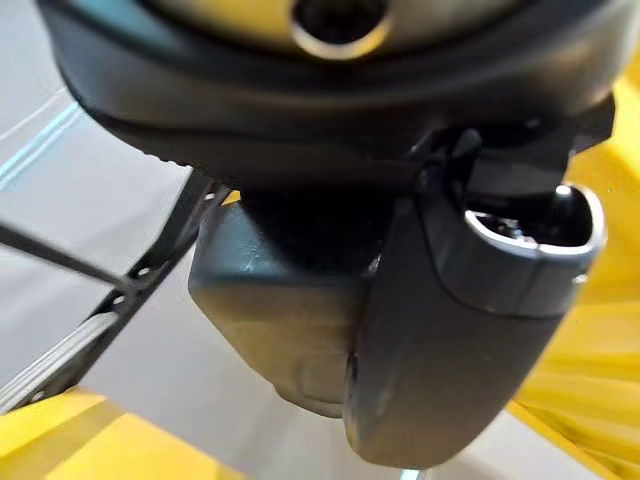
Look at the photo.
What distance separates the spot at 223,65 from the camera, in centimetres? Close to 4.6 centimetres.
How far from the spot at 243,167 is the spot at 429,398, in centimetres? About 6.9 centimetres, straight-line.
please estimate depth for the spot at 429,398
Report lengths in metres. It's about 0.073 metres away.
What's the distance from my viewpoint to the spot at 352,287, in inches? Estimated at 2.9 inches.
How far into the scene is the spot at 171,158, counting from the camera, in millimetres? Roughly 63 millimetres from the viewpoint.
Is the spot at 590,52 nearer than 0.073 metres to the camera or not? yep
